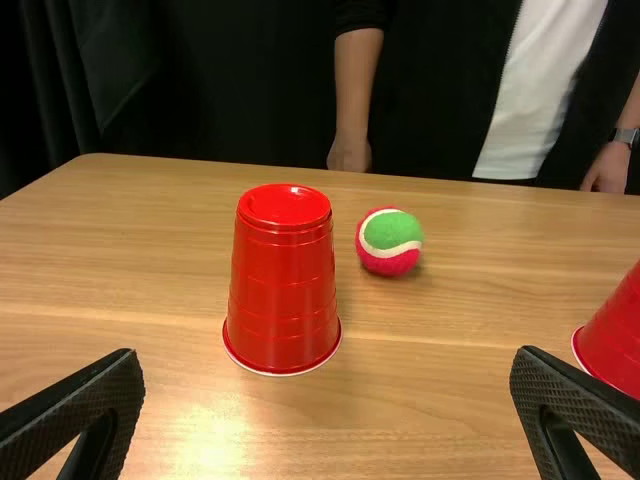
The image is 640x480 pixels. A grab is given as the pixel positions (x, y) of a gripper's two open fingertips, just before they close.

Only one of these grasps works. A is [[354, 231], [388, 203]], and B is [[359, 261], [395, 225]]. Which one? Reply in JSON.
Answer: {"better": "B", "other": "finger_hits_object"}

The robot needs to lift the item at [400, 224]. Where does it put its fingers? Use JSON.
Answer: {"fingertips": [[342, 233], [434, 255]]}

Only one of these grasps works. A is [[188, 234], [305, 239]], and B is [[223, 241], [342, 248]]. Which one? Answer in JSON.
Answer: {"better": "B", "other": "finger_hits_object"}

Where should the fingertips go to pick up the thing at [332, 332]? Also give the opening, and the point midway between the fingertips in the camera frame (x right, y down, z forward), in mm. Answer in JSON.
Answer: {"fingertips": [[216, 247], [346, 250]], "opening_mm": 86, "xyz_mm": [-27, 7, 262]}

